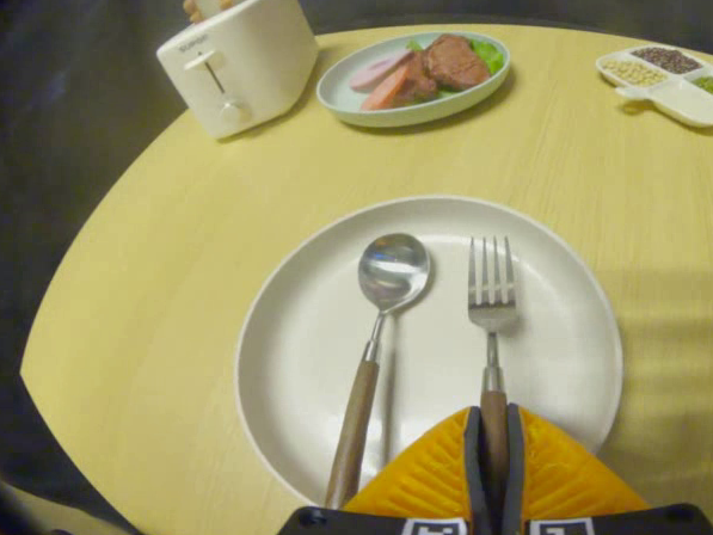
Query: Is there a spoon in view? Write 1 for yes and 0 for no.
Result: 1
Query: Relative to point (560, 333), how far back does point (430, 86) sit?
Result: 6.3 in.
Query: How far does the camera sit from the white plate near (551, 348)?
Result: 7.5 in.
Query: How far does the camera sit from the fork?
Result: 7.7 in.
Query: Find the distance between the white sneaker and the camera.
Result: No white sneaker in view.
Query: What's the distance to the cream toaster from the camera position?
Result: 14.1 in.
